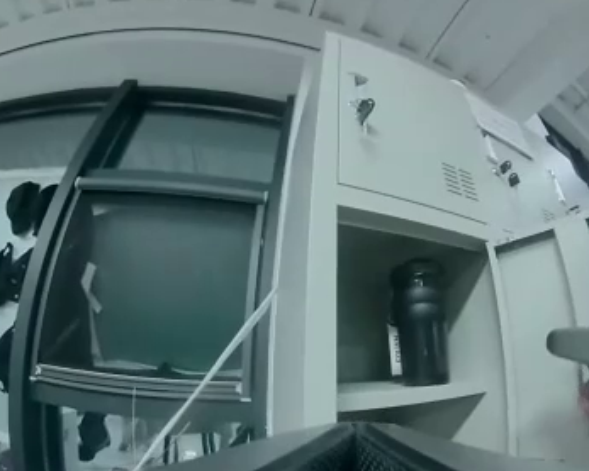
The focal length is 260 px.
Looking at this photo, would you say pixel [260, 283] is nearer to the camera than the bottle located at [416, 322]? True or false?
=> False
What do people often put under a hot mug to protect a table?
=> A coaster
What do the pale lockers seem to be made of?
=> They seem to be made of painted metal.
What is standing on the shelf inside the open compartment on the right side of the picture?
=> It is a dark bottle.
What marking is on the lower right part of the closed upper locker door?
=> Rows of short horizontal vent slots
